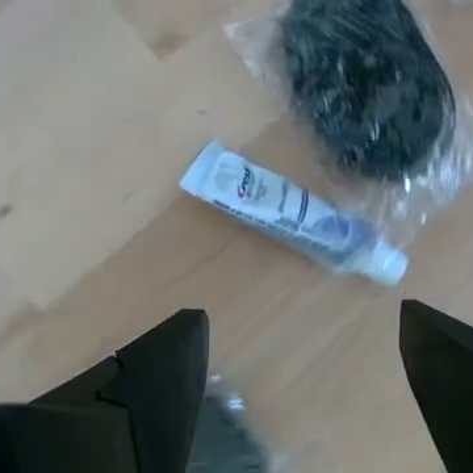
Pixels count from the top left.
(1) If the wrapped disc were slid straight up to the top edge of the photo, would it still be in the right half?
Solution: yes
(2) If the picture were mirrored horizontally, on which side of the wrapped disc would the white tube show up, left or right?
Solution: right
